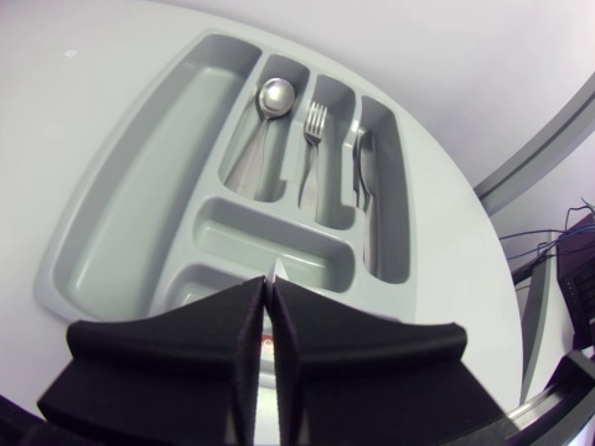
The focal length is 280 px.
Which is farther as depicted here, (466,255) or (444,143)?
(444,143)

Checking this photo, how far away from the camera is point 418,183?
0.398m

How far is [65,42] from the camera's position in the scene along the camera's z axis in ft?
0.828

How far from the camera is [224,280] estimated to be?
18.4cm

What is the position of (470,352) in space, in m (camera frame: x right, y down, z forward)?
(0.226, 0.168, 0.286)

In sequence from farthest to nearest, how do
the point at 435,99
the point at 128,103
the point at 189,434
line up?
the point at 435,99 > the point at 128,103 > the point at 189,434

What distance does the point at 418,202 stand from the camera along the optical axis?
1.230ft

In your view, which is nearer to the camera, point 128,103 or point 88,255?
point 88,255

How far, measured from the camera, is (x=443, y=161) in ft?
1.579

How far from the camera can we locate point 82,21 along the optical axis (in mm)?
288

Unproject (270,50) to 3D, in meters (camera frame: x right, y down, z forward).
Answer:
(-0.030, -0.219, 0.308)

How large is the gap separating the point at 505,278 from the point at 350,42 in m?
0.547

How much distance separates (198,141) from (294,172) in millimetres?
103

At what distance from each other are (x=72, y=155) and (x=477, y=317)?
0.521 metres

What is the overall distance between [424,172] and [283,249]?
1.017 feet

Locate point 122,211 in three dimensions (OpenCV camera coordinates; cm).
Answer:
(-14.3, -0.8, 19.9)

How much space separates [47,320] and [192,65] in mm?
303

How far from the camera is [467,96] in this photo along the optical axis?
1.775 feet

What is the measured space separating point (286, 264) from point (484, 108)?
666 millimetres

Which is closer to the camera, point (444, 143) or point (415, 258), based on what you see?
point (415, 258)

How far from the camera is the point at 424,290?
0.300 m

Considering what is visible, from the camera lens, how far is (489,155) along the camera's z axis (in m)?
0.676

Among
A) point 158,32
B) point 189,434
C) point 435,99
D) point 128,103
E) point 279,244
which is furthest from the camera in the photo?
point 435,99
